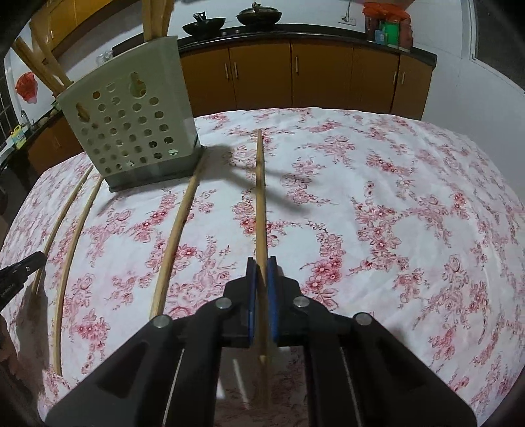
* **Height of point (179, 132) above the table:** 0.051 meters
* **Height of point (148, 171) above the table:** 0.015 meters
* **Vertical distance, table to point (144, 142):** 0.051 meters
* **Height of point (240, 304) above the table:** 0.046 meters
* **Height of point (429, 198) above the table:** 0.000 meters
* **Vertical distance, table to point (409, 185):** 0.000 meters
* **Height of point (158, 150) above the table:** 0.037 meters
